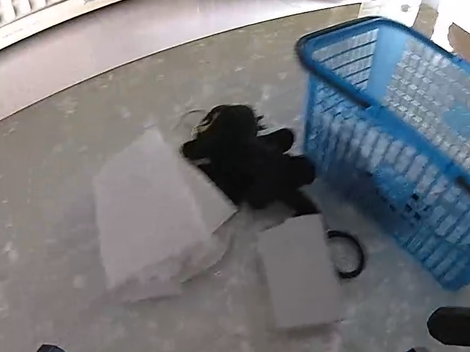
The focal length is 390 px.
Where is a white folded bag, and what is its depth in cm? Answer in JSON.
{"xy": [149, 222], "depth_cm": 31.1}
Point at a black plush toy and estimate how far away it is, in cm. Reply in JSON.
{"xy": [250, 165], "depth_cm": 35.1}
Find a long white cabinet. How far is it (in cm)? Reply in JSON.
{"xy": [4, 2], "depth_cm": 109.0}
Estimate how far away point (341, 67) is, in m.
0.36
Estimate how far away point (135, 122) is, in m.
0.43
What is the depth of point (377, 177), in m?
0.32
